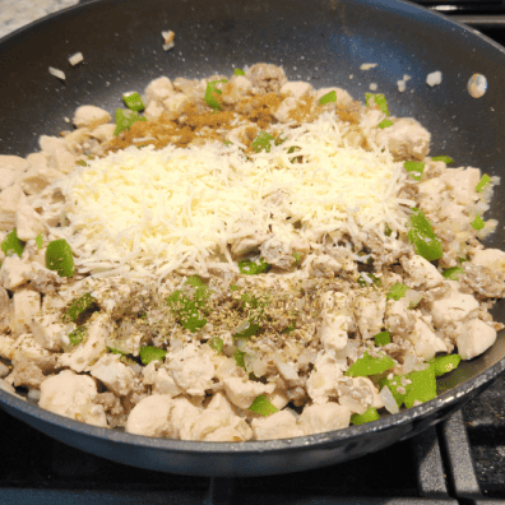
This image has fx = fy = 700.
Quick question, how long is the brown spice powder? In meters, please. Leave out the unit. 0.123
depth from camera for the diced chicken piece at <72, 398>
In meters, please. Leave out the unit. 0.289
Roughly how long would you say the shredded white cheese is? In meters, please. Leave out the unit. 0.170
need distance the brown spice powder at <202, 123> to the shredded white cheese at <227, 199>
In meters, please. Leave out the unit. 0.068
